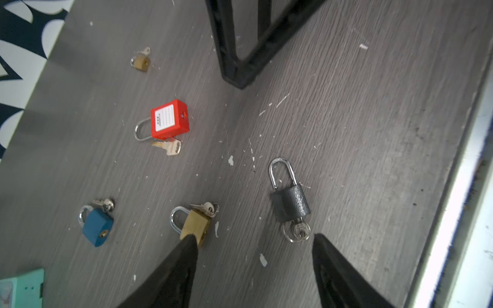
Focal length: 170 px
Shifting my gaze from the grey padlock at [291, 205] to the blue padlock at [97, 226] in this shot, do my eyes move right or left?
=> left
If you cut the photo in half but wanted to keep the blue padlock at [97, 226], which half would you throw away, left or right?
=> right
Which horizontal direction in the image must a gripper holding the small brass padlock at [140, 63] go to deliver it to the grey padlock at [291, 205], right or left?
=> right
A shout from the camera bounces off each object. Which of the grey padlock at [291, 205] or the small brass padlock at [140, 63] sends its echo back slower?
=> the small brass padlock
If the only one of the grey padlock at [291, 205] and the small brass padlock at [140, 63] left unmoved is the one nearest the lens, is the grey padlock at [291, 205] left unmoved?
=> yes
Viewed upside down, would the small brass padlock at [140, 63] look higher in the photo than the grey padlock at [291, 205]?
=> no
